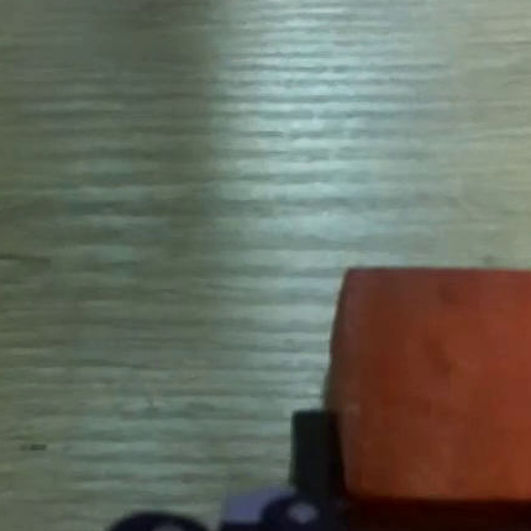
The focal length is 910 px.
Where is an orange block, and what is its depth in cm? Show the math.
Location: (456, 377)
Endpoints: (460, 515), (464, 270)
Span in pixels = √((464 − 460)² + (515 − 270)²) = 245 px
Actual span ≈ 4.1 cm
Distance from the camera = focal length × actual span / span in pixels = 910 × 4.1 / 245 = 15.2 cm
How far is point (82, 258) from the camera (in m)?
0.20
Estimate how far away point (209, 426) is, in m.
0.19
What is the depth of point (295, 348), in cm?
19.5
